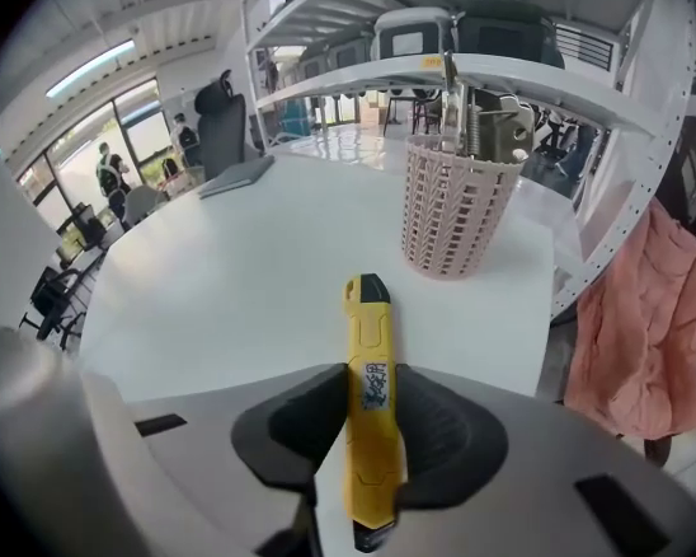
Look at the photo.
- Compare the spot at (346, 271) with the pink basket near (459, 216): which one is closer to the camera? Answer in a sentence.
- Of the pink basket near (459, 216) and the spot at (346, 271), the one nearer the lens is the pink basket near (459, 216).
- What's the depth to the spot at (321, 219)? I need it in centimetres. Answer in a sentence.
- Seen from the camera, the spot at (321, 219) lies at a depth of 27.2 centimetres.
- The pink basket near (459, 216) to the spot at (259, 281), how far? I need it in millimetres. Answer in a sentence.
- The distance of the pink basket near (459, 216) from the spot at (259, 281) is about 202 millimetres.
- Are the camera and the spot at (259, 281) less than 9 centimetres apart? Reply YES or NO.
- NO
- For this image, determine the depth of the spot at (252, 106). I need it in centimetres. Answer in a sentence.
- The spot at (252, 106) lies at roughly 299.2 centimetres from the camera.
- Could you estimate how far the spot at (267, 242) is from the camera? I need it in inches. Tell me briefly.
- The spot at (267, 242) sits 10.0 inches from the camera.
